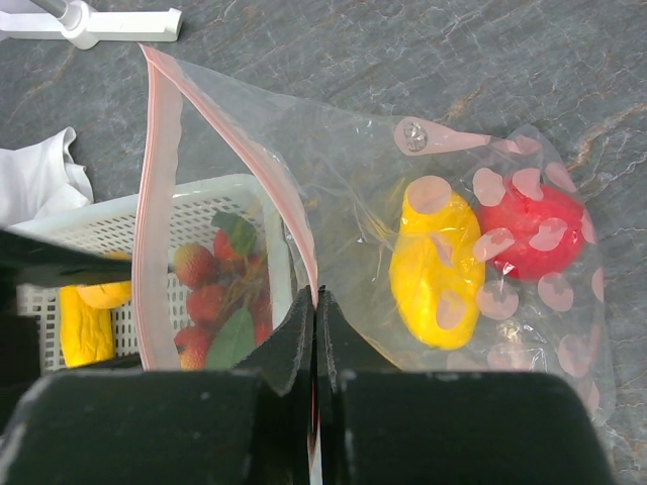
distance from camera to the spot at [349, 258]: 37.2cm.
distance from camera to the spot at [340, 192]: 38.8cm.
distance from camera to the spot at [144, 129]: 50.5cm.
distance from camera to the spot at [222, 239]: 38.2cm.
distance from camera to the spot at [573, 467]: 2.9cm.
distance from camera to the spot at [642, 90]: 31.8cm.
